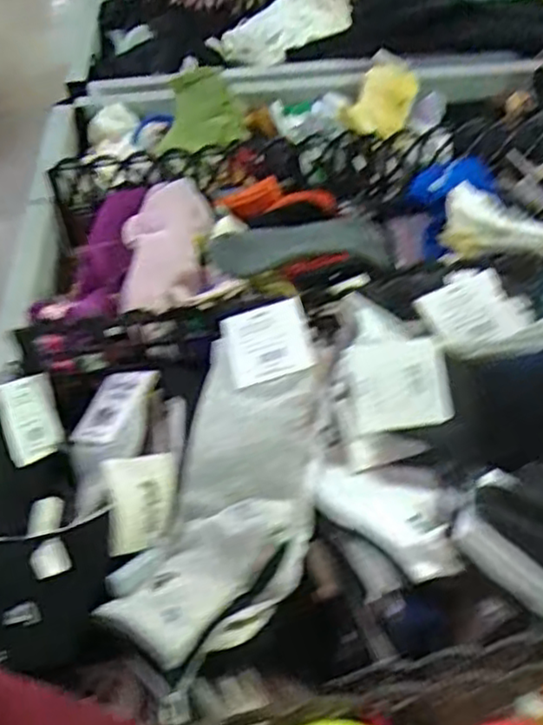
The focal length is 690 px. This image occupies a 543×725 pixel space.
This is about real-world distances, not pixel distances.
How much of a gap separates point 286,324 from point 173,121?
47.0cm

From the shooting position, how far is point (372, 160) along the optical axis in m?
0.83

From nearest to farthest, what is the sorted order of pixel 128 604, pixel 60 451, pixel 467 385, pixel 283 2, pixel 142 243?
pixel 128 604, pixel 467 385, pixel 60 451, pixel 142 243, pixel 283 2

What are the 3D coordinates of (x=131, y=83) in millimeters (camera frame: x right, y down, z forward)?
(-216, -430, 1046)

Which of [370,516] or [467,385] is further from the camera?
[467,385]

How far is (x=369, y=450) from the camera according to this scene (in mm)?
522

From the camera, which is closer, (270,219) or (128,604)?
(128,604)

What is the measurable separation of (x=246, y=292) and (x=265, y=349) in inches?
3.42

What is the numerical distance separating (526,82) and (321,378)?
71.6cm

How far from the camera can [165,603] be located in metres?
0.45

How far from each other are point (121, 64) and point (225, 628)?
0.98 m

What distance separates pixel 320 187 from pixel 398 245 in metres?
0.13

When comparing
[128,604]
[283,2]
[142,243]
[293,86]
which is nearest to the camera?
[128,604]

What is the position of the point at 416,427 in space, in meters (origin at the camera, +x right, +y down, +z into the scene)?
(0.111, 0.049, 0.533)

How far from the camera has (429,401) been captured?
53.5 cm

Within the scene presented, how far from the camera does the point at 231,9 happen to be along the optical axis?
1.47 metres

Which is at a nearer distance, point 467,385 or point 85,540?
point 85,540

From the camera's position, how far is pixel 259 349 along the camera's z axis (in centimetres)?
57.3

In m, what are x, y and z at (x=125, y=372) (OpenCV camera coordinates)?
(-0.132, 0.009, 0.618)

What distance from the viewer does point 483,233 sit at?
72.6 cm

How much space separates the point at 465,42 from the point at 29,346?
1.01 m

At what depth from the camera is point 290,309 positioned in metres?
0.59

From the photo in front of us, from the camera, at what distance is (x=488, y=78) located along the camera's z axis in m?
1.04
